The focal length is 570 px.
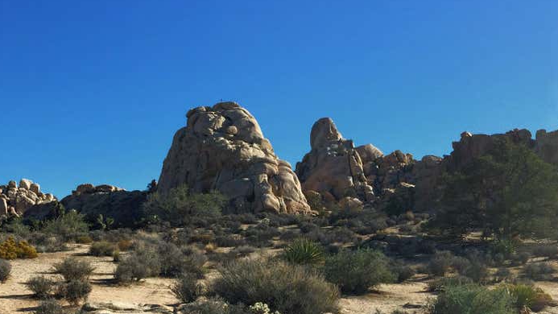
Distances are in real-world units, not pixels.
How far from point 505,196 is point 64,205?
60.0 meters

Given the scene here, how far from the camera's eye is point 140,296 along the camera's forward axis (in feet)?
43.5

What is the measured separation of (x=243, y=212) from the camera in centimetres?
5112

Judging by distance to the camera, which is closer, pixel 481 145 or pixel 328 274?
pixel 328 274

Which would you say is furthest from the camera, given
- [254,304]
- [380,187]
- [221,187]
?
[380,187]

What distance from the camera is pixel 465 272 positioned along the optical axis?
62.3ft

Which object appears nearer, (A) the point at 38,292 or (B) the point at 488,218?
(A) the point at 38,292

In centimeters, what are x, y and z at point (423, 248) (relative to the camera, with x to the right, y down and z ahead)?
(715, 462, 2830)

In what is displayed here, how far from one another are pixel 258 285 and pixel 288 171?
1843 inches

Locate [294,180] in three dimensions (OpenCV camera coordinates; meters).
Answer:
(1.45, 2.59, 57.66)

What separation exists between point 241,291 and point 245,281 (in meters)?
0.25

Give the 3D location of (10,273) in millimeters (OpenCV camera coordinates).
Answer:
(-7156, 3109, 14706)

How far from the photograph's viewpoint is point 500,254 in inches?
961

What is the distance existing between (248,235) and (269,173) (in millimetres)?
23549

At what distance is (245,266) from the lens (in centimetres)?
1273

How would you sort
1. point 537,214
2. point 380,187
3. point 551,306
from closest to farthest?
point 551,306
point 537,214
point 380,187

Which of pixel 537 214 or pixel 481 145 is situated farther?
pixel 481 145

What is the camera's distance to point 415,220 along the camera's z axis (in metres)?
42.5

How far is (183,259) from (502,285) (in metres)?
9.35

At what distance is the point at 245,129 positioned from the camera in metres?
62.7

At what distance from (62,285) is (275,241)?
1959cm

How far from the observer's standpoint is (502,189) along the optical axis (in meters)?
30.4

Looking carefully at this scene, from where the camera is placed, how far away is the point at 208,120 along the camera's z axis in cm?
6230
